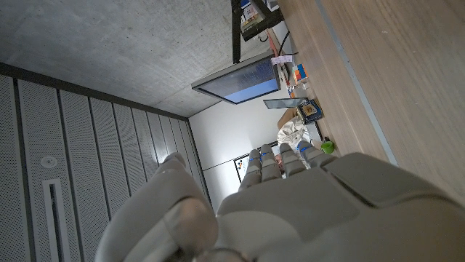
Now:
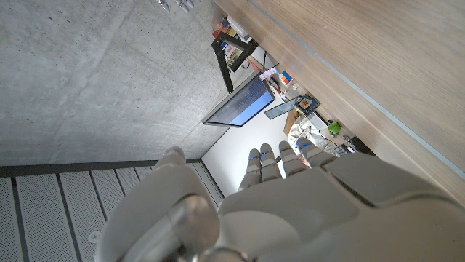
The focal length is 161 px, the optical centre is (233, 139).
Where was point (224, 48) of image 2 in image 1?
[244, 6]
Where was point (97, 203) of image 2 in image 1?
[60, 128]
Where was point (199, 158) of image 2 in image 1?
[186, 117]
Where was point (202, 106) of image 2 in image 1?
[203, 65]
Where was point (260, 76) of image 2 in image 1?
[272, 59]
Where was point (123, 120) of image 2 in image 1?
[107, 46]
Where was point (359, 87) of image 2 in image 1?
[383, 131]
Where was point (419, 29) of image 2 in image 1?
out of view
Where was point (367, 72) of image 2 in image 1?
[408, 122]
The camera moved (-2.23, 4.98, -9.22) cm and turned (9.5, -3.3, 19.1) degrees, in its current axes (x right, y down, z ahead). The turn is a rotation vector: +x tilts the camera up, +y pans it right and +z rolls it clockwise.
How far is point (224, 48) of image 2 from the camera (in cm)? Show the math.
Same point in image 1: (244, 6)
Lens distortion: small, but non-square pixels can throw off triangulation
Depth by eye ≈ 114.5 cm
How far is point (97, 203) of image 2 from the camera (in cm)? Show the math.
Same point in image 1: (60, 128)
Lens distortion: small, but non-square pixels can throw off triangulation
Depth by eye ≈ 127.4 cm
